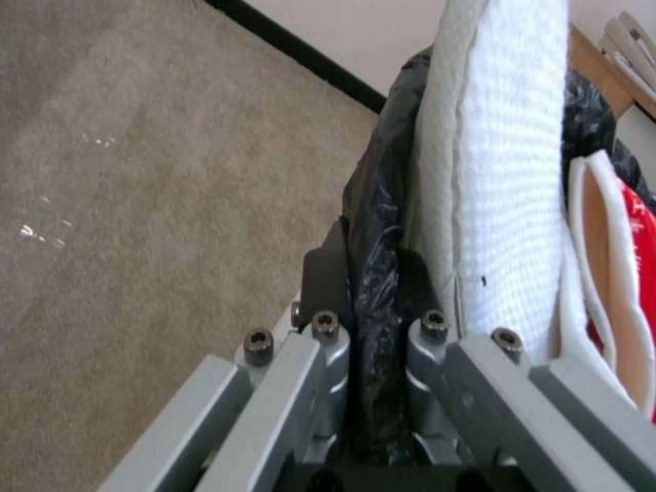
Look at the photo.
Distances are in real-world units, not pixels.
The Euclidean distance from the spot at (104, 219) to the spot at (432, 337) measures 51.6 cm.
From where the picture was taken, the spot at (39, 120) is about 49.5 cm away.
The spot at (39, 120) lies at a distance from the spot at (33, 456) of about 37.1 cm.
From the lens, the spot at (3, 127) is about 46.3 cm away.
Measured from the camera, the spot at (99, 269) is 43.5 cm away.
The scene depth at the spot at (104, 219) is 47.1 cm.
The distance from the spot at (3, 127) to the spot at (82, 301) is 23.8 cm.
